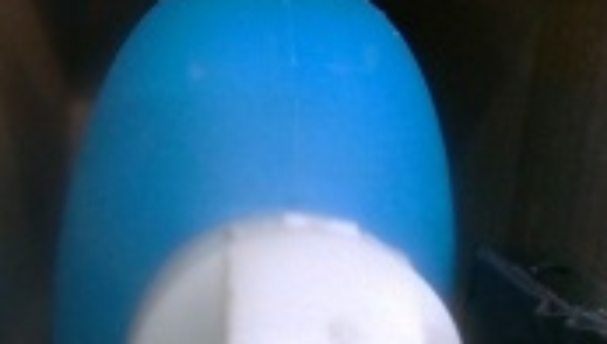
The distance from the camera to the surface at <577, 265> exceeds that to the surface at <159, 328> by 0.05 m.
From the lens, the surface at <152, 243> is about 0.07 m away.
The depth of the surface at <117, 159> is 0.08 m.
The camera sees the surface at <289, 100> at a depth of 0.08 m.
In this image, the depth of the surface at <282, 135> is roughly 0.08 m.
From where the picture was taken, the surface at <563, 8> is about 0.13 m away.
